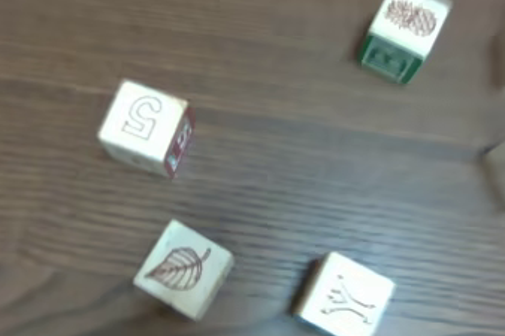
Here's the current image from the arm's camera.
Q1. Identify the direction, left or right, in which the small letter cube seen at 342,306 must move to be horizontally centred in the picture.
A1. Left

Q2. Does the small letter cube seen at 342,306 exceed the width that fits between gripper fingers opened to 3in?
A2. No

